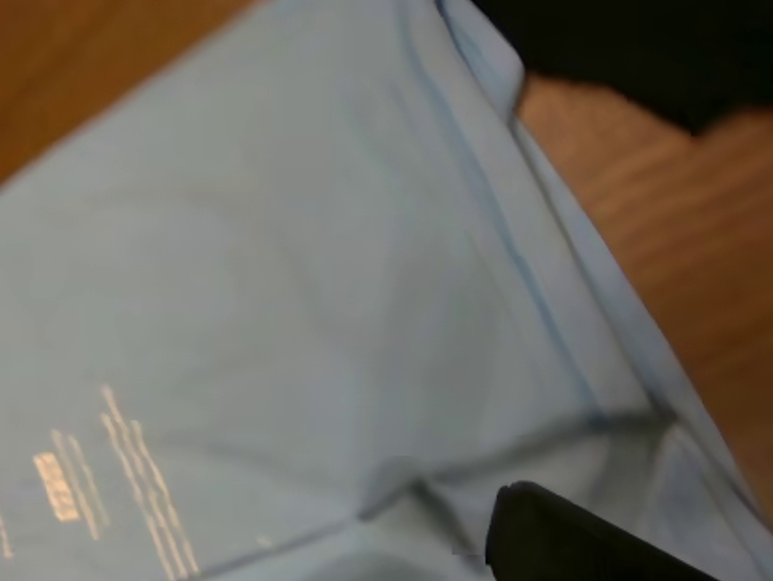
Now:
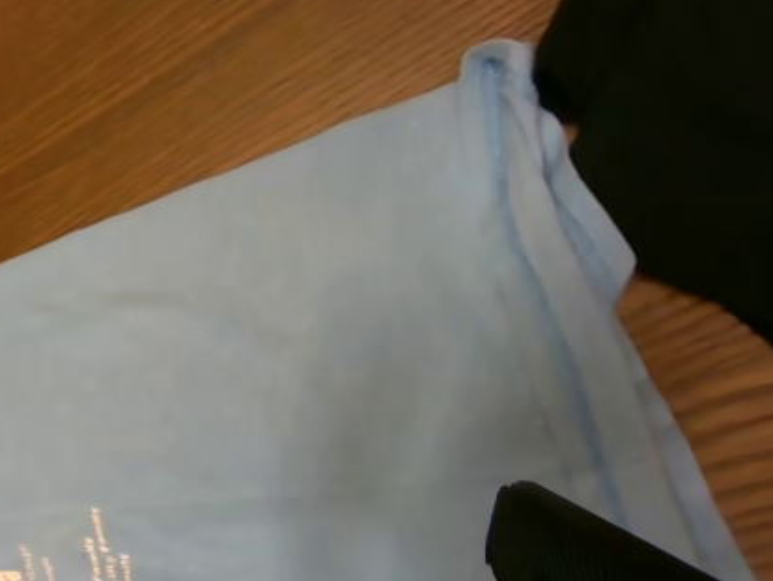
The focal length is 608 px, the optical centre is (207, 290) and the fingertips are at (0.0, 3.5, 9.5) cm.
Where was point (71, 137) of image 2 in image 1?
[48, 63]
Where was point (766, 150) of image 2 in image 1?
out of view
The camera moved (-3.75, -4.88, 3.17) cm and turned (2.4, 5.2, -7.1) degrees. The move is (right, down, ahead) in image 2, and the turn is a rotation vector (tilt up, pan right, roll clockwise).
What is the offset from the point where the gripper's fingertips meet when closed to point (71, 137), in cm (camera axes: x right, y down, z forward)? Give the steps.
In image 1: (48, 63)
Lens distortion: small
Corrected for the turn = (48, 63) rotated by (-2.4, -5.2, 7.1) degrees = (19, 65)
Parallax in y = 65 - 137 = -72 px
Pixels from centre = 65 - 290 = -225 px
Depth = (focal length * move down - pixels from centre * move ahead) / parallax = (608 * (-4.88) - (-225) * 3.17) / (-72) = (-2967.04 - (-713.25)) / (-72) = -2253.79 / (-72) = 31.3 cm
Right of the camera = (x - centre x) * depth / focal length = (71 - 207) * 31.3 / 608 = -7.0 cm
Down from the camera = (y - centre y) * depth / focal length = (137 - 290) * 31.3 / 608 = -7.9 cm
Offset = (right, down, depth) - fingertips = (-7.0, -7.9, 31.3) - (0.0, 3.5, 9.5) = (-7.0, -11.4, 21.8) cm
Between the fingers? no
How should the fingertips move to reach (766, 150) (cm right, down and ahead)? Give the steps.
In image 1: out of view, so can't triangulate
Depth ≈ 18.8 cm
Right of the camera ≈ 17.5 cm
Down from the camera ≈ -4.4 cm
Offset = (right, down, depth) - fingertips = (17.5, -4.4, 18.8) - (0.0, 3.5, 9.5) = (17.5, -7.9, 9.3) cm
Between the fingers? no
